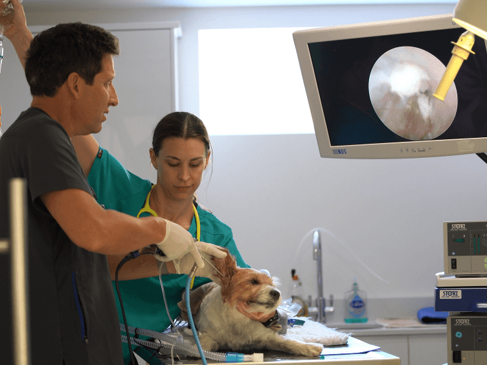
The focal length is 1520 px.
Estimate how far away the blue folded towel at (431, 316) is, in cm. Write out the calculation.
Edge pixels: (417, 314), (448, 314)
Physical size ≈ 13.1 cm
Size in the image = 448 − 417 = 31 px
Depth = focal length × physical size ÷ size in the image = 1520 × 13.1 ÷ 31 = 642.3 cm
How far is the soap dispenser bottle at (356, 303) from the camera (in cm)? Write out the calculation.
Edge pixels: (354, 277), (354, 322)
Physical size ≈ 19.6 cm
Size in the image = 322 − 277 = 45 px
Depth = focal length × physical size ÷ size in the image = 1520 × 19.6 ÷ 45 = 662.0 cm
